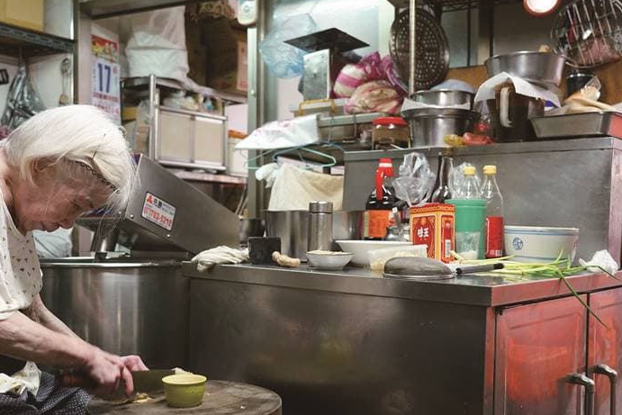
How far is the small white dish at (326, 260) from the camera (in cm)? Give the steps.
Edge pixels: (306, 257), (351, 259)
Actual size ≈ 13.4 cm
Size in pixels = sqrt((351 - 306)^2 + (259 - 257)^2) = 45 px
Focal length ≈ 720 px
Distance = focal length * actual size / size in pixels = 720 * 13.4 / 45 = 214.4 cm
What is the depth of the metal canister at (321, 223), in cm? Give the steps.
Edge pixels: (320, 201), (320, 250)
Actual size ≈ 16.6 cm
Size in pixels = 250 - 201 = 49 px
Distance = focal length * actual size / size in pixels = 720 * 16.6 / 49 = 243.9 cm
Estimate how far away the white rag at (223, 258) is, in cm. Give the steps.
Edge pixels: (191, 262), (248, 251)
Actual size ≈ 18.8 cm
Size in pixels = sqrt((248 - 191)^2 + (262 - 251)^2) = 58 px
Distance = focal length * actual size / size in pixels = 720 * 18.8 / 58 = 233.4 cm
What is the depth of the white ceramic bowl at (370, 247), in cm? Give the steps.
Edge pixels: (338, 247), (413, 245)
Actual size ≈ 23.4 cm
Size in pixels = sqrt((413 - 338)^2 + (247 - 245)^2) = 75 px
Distance = focal length * actual size / size in pixels = 720 * 23.4 / 75 = 224.6 cm
